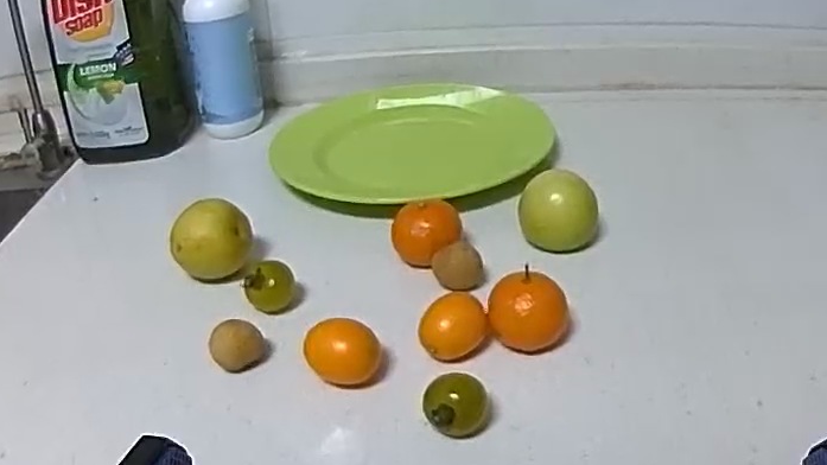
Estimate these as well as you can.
If the green apple were exchanged with the yellow-green pear, would the green apple have to travel leftward in the camera's view? Answer: yes
If the yellow-green pear were pushed to the right in the image, would it end up nearer the photo's centre? Answer: yes
Would the green apple be cut away before the middle if you cropped the photo bit by bit from its right side? Answer: yes
